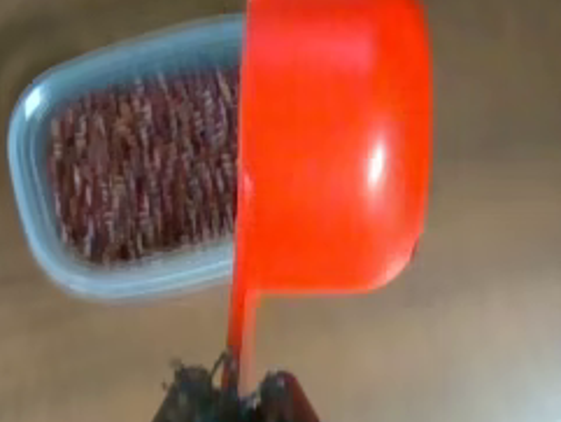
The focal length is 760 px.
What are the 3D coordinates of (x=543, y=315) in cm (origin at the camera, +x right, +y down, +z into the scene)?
(14.7, 5.8, 43.7)

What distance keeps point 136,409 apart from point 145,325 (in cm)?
4.7

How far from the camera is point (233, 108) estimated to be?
399mm

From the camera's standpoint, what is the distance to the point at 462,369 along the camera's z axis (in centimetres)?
43.7

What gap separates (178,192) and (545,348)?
222 mm

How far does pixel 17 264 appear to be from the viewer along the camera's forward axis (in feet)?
1.448

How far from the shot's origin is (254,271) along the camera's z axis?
9.9cm

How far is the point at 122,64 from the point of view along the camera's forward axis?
373 millimetres

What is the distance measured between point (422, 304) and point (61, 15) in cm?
27.2

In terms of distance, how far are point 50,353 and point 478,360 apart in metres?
0.243

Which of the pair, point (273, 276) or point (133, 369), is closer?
point (273, 276)

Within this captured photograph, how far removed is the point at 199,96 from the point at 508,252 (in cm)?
19.6

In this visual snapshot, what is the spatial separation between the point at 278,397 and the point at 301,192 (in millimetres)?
25

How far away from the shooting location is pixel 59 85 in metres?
0.370

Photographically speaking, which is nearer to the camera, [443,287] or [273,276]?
[273,276]

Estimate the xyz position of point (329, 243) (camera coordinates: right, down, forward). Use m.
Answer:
(0.006, 0.004, 0.098)

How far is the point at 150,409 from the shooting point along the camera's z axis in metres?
0.439

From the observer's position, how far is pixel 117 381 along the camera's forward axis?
43.9 centimetres

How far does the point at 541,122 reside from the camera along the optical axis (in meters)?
0.439

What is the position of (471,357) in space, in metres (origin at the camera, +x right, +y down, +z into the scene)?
(0.106, 0.081, 0.437)

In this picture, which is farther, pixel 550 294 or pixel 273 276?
pixel 550 294
